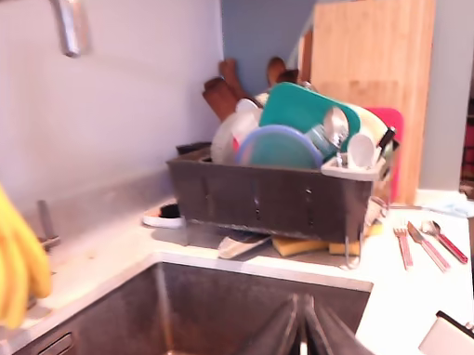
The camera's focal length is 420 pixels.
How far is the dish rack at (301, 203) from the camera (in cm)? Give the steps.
Actual size ~ 32.8 cm
Edge pixels: (171, 177), (364, 223)
Size in pixels = sqrt((364 - 171)**2 + (223 - 177)**2) = 198 px
Distance from the camera = focal length * actual size / size in pixels = 420 * 32.8 / 198 = 69.6 cm
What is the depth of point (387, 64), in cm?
95.3
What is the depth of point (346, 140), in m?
0.640
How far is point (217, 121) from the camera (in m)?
1.136
